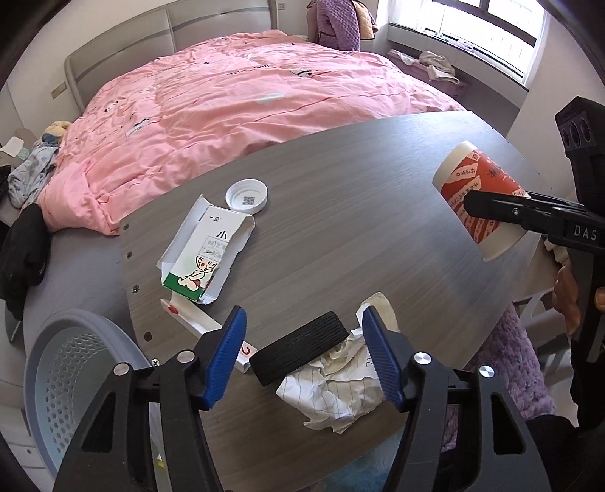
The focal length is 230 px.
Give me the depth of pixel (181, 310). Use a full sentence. The camera is separated from pixel (181, 310) by 15.4 cm.
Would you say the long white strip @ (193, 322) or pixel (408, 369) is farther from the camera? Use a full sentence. Of the long white strip @ (193, 322) and pixel (408, 369), the one farther from the camera is the long white strip @ (193, 322).
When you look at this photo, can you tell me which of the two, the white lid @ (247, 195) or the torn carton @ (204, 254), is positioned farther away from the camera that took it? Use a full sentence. Checking the white lid @ (247, 195) against the torn carton @ (204, 254), the farther from the camera turns out to be the white lid.
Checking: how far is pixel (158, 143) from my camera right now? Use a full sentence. Pixel (158, 143) is at a depth of 44.8 cm.
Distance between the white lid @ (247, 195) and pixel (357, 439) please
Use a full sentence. The distance from the white lid @ (247, 195) to pixel (357, 439) is 22.8 cm.
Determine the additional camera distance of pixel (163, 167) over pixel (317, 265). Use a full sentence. Behind pixel (317, 265), at a greater camera distance, sits pixel (163, 167), by 20.3 cm.
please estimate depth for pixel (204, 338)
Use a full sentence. The camera is separated from pixel (204, 338) by 8.5 cm.
